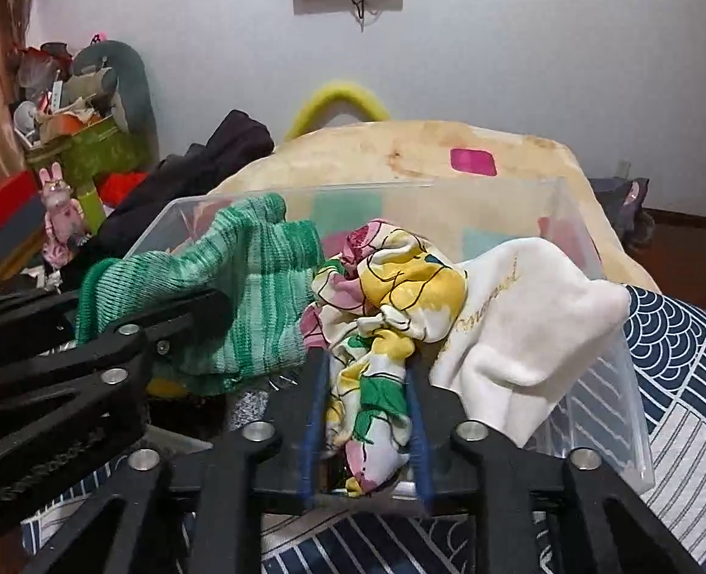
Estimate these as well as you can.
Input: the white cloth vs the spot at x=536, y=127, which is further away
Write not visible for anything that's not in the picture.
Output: spot at x=536, y=127
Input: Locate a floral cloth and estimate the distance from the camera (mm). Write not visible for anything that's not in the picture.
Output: x=388, y=304, 116 millimeters
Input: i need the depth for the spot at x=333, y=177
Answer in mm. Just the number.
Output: 550
